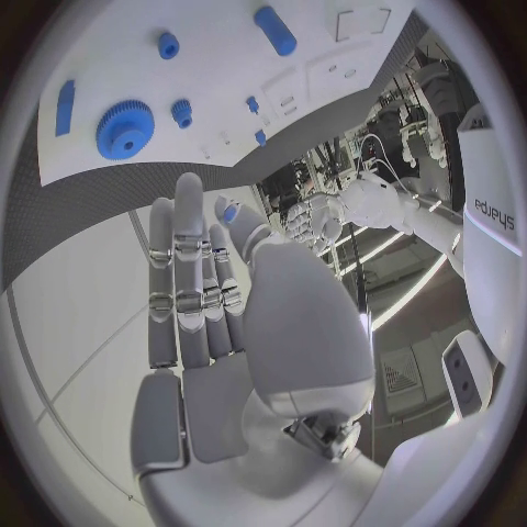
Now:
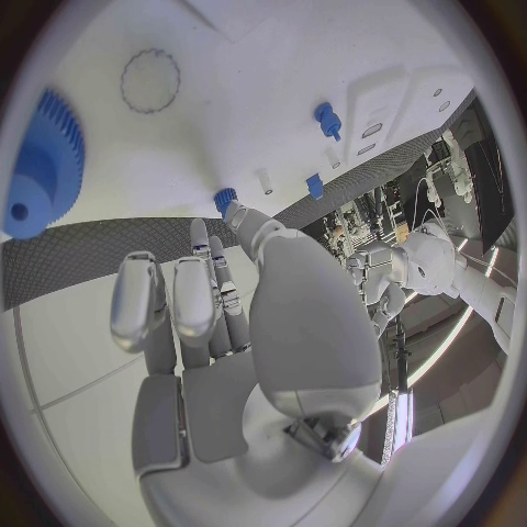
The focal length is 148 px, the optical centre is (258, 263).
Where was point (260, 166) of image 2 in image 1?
[220, 130]
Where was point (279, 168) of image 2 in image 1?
[232, 129]
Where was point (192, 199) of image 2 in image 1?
[184, 151]
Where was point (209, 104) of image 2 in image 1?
[195, 110]
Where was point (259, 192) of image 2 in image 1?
[222, 145]
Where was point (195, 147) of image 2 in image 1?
[188, 126]
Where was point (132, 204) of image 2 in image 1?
[153, 155]
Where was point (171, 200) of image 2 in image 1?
[173, 152]
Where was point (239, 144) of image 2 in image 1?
[208, 122]
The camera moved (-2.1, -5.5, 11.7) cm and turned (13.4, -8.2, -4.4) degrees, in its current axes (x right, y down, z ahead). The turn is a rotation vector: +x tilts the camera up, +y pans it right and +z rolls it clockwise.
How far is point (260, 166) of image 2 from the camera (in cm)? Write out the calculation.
Same point in image 1: (220, 130)
Lens distortion: too large to triangulate
Estimated depth ≈ 12.1 cm
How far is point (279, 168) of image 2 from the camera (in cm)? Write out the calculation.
Same point in image 1: (232, 129)
Lens distortion: too large to triangulate
Estimated depth ≈ 13.6 cm
